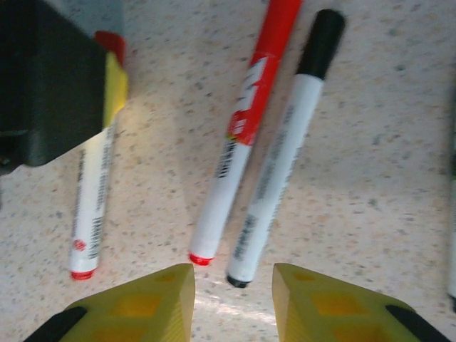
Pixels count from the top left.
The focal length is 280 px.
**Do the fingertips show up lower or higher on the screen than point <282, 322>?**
Higher.

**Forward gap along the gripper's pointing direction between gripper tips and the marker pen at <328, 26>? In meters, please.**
Approx. 0.077m.

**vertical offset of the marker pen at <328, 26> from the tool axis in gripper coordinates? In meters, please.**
0.077m up.

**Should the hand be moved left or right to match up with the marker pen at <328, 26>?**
Right!

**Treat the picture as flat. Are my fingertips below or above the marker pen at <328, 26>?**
Below.

